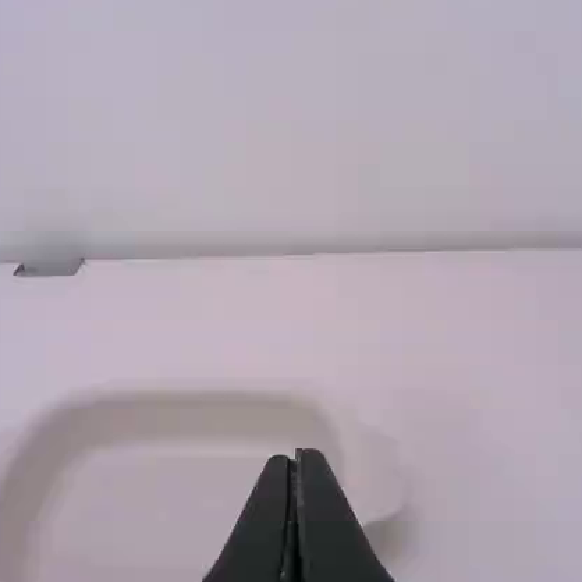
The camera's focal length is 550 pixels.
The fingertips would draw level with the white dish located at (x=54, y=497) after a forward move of 16.2 centimeters.
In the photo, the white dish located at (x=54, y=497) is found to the left of the gripper.
